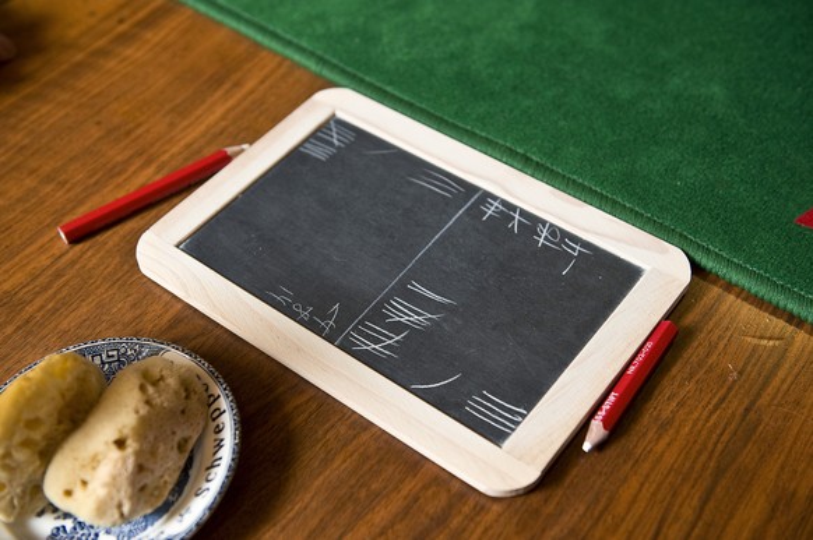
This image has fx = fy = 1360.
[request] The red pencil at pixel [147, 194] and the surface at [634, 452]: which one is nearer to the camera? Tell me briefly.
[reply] The surface at [634, 452] is nearer the lens.
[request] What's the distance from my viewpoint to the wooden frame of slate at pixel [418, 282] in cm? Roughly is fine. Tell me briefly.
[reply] Looks like 55 cm.
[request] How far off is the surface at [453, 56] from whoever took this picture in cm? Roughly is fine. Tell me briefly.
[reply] Roughly 66 cm from the viewpoint.
